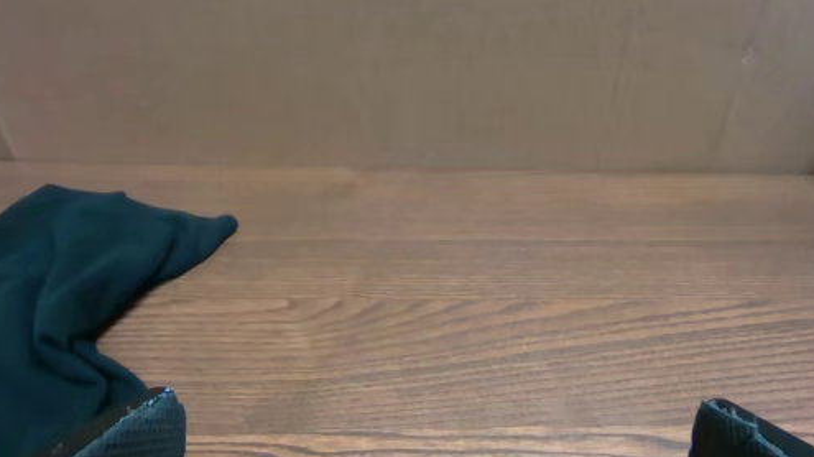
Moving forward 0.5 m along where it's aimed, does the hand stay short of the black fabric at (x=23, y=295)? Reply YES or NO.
NO
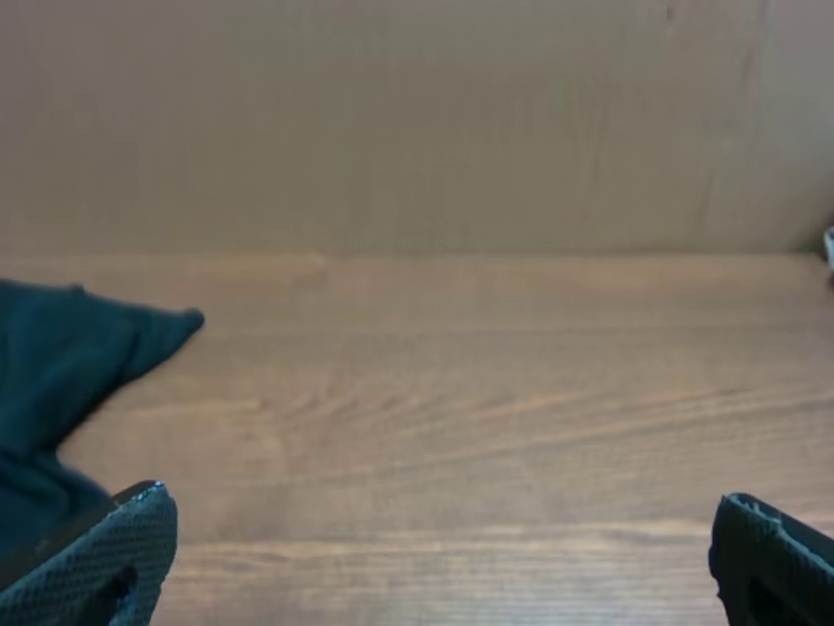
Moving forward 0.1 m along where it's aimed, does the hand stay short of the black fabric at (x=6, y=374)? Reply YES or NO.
YES
